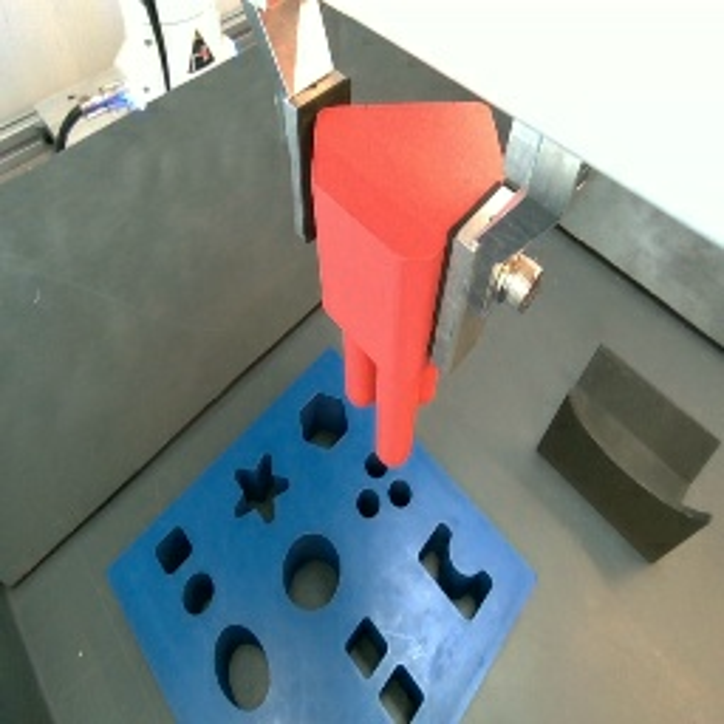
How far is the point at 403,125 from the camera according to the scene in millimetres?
138

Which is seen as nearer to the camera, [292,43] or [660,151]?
[660,151]

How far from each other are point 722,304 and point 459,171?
0.512m

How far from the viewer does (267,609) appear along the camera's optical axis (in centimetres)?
31.4

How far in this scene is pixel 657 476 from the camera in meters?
0.415

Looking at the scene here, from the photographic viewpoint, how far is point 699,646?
356mm

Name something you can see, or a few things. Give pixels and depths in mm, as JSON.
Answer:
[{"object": "blue block", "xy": [199, 581], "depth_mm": 332}]

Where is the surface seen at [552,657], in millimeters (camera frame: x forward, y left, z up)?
(350, -159, -175)

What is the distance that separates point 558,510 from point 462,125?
13.64 inches

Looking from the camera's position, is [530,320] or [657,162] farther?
[530,320]

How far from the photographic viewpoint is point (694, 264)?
0.491 metres

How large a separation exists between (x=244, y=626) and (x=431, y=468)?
16.9 centimetres

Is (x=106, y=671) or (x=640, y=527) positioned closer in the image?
(x=106, y=671)

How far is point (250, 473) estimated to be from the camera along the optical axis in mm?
367

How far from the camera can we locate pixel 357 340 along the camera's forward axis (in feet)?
0.507

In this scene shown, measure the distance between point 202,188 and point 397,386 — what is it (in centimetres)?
32.9

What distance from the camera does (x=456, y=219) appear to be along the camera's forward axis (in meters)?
0.119

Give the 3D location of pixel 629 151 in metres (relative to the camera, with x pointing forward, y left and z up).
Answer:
(0.064, -0.040, 0.023)
